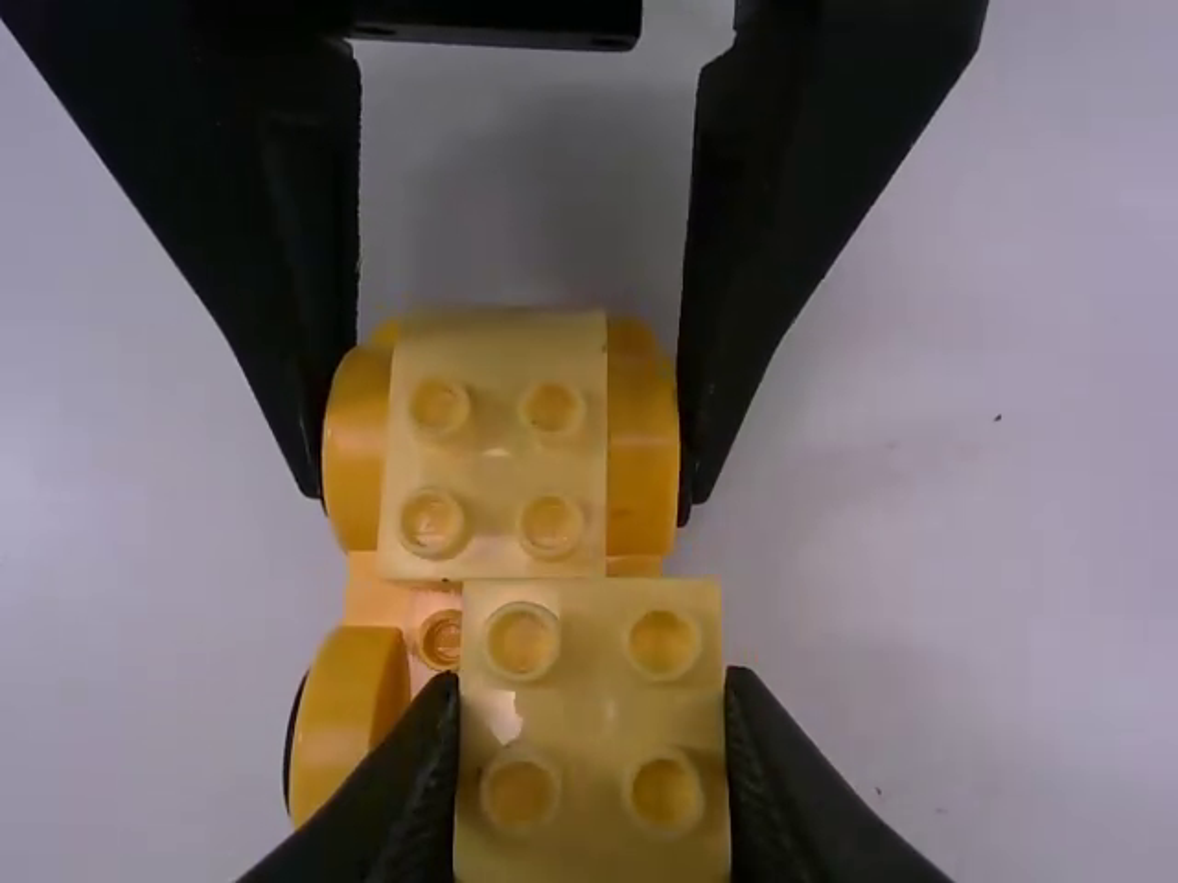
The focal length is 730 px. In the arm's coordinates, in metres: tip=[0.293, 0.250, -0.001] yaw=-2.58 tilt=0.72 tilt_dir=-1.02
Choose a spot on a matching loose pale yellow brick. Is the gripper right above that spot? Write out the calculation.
Matching loose pale yellow brick: at (589, 736)
Where the gripper would land: (596, 714)
Error right in the picture ≈ -0.001 m
Error up in the picture ≈ -0.001 m
Picture right, in the arm's axes = (cos(yaw), sin(yaw)) = (cos(-2.58), sin(-2.58)) = (-0.846, -0.533)
Picture up, in the arm's axes = (-sin(yaw), cos(yaw)) = (0.533, -0.846)
Move = error right · picture right + error up · picture up = -0.001 · (-0.846, -0.533) + (-0.001) · (0.533, -0.846) = (0.000, 0.001) m
Target = tip + move = (0.293, 0.250) + (0.000, 0.001) = (0.293, 0.251) m
Length of the move = √(0.000² + 0.001²) = 0.001 m
Lined up (within 0.02 m)? 0.001 < 0.02, so yes
